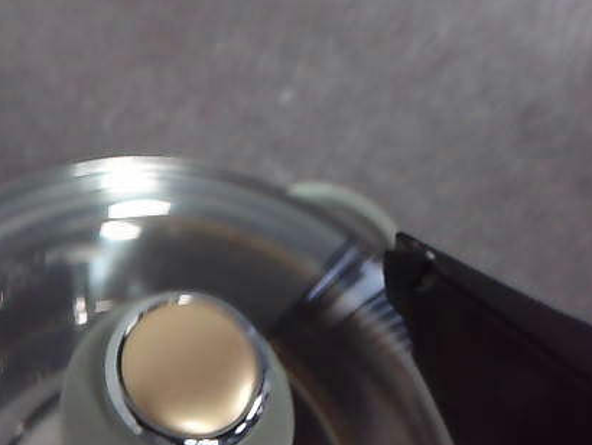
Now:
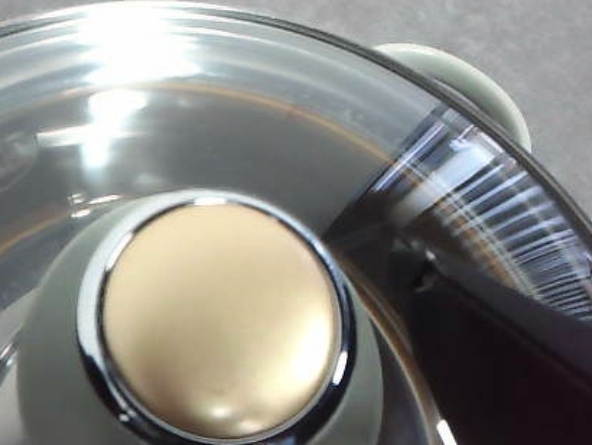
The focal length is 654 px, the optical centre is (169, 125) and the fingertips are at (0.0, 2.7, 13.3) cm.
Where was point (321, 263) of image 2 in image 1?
[251, 340]
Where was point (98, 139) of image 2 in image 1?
[99, 259]
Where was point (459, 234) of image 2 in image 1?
[372, 336]
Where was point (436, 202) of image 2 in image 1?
[354, 311]
